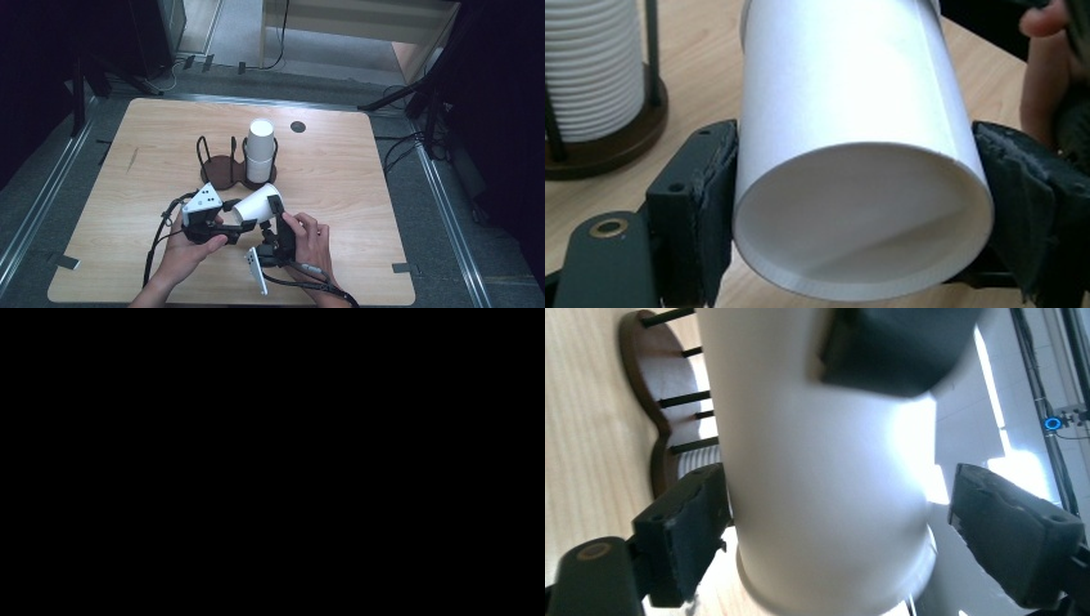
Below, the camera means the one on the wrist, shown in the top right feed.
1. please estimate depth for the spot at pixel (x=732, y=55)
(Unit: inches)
12.7
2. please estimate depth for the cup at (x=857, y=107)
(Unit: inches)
3.1
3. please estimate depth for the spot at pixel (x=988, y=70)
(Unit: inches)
16.2
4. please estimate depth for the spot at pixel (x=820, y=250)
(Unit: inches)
3.7
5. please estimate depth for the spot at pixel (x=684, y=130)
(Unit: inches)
10.3
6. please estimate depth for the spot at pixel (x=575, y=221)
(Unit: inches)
8.1
